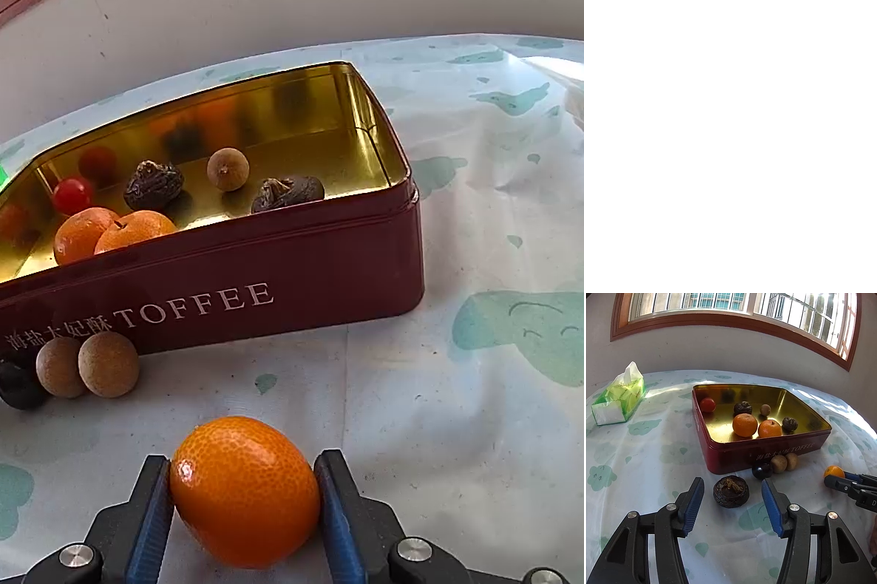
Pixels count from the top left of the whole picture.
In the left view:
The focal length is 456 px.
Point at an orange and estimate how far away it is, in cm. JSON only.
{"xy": [246, 493], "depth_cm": 10.0}
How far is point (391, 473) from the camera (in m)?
0.121
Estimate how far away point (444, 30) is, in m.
0.463
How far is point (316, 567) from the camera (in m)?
0.109
